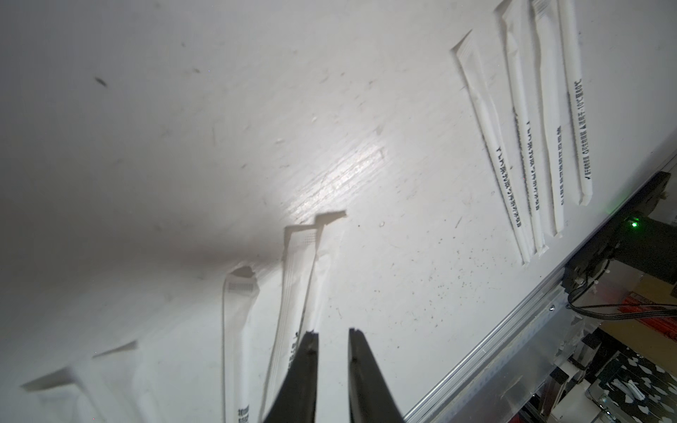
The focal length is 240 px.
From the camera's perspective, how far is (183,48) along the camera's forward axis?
6.7cm

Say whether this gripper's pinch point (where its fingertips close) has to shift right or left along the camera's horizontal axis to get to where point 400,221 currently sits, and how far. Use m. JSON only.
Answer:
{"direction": "right", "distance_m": 0.037}

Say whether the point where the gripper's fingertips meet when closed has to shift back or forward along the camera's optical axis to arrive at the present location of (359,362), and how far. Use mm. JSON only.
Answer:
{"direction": "back", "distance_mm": 20}

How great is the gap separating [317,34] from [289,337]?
0.134m

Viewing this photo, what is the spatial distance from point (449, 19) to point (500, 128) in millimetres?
73

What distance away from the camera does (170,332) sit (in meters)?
0.100

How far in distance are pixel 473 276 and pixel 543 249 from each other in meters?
0.108

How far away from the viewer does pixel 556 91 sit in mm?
144

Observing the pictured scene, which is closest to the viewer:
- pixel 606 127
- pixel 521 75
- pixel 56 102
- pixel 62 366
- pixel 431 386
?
pixel 56 102

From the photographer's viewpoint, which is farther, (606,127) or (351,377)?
(606,127)

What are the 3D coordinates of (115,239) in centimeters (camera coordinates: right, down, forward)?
(-7.2, 1.0, 7.8)

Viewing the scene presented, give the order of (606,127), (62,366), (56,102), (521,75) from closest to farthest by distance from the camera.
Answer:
1. (56,102)
2. (62,366)
3. (521,75)
4. (606,127)

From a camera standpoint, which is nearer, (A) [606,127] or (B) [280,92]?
(B) [280,92]

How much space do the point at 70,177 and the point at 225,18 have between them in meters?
0.061

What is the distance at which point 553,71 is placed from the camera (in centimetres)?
13.9

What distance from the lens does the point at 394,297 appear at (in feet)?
0.537

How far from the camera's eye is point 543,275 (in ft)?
0.944

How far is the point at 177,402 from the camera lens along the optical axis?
0.380 feet

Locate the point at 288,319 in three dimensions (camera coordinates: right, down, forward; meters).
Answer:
(-0.024, 0.056, 0.126)

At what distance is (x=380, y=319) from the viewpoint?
16.7cm

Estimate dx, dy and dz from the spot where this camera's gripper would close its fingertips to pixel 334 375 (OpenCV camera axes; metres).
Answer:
(0.000, 0.062, 0.074)

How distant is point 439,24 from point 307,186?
8.4cm

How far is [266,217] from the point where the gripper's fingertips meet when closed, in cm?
5.4

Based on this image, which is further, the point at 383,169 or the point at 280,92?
the point at 383,169

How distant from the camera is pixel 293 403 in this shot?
0.061 m

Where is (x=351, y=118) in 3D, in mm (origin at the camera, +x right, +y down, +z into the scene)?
(7, -34, 98)

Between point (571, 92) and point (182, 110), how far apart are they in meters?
0.226
